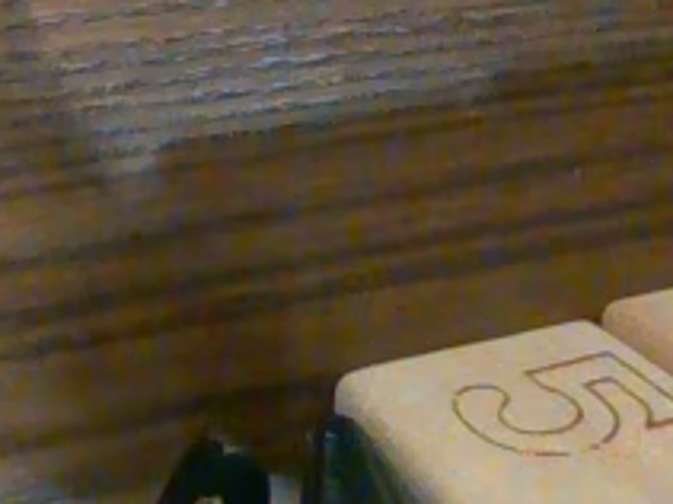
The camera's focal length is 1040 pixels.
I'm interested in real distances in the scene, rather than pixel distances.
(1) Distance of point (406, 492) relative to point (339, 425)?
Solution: About 0.9 centimetres apart.
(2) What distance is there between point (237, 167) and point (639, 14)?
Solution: approx 4.3 centimetres
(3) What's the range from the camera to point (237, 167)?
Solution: Roughly 9.0 centimetres from the viewpoint.
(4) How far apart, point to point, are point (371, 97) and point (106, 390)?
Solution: About 3.5 centimetres apart.
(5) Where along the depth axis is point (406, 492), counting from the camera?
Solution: I'd say 9.1 centimetres.
